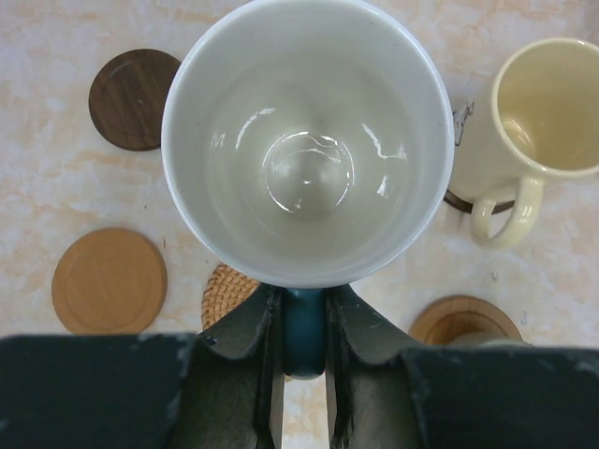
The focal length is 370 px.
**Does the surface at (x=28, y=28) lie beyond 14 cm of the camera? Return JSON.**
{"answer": true}

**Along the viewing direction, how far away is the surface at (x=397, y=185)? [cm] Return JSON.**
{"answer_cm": 11.2}

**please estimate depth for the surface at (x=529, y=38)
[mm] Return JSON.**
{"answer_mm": 312}

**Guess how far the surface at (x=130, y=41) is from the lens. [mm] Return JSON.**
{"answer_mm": 317}

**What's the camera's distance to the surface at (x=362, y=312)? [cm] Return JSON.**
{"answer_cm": 9.5}

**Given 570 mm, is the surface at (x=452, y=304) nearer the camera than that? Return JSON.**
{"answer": true}

